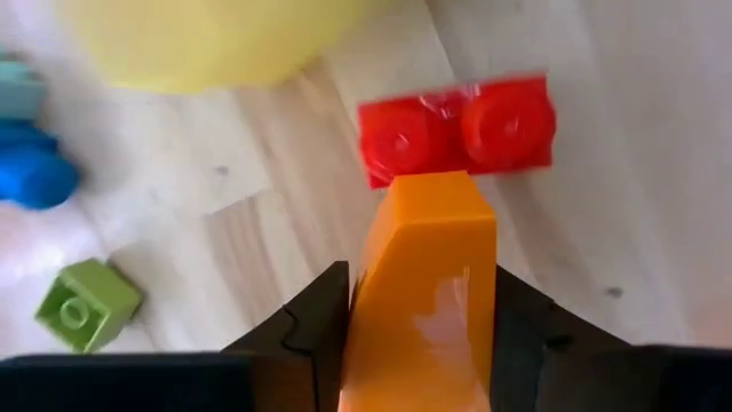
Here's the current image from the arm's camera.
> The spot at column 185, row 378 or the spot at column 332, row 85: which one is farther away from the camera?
The spot at column 332, row 85
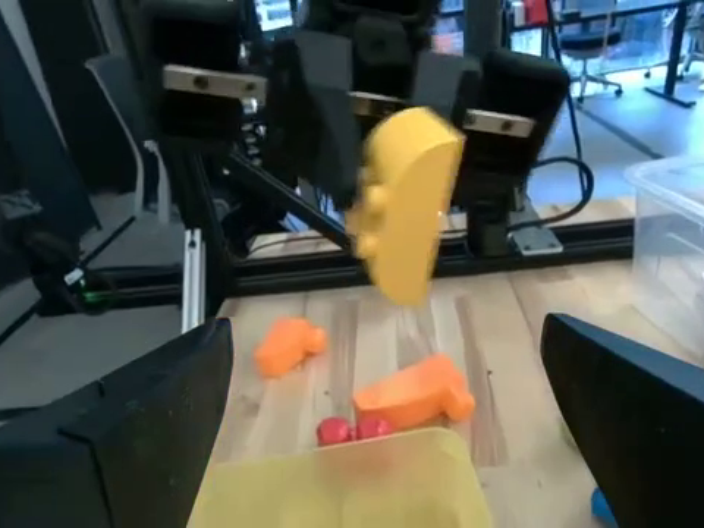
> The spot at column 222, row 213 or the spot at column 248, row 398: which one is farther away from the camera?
The spot at column 222, row 213
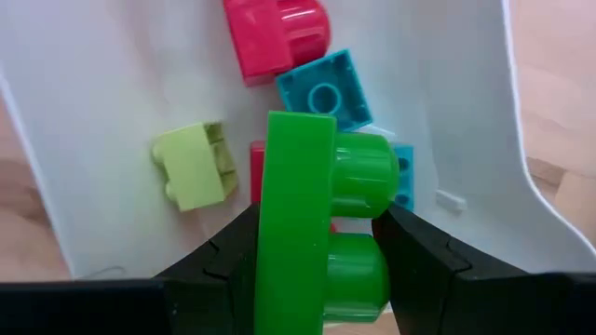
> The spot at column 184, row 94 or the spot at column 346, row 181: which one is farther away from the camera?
The spot at column 184, row 94
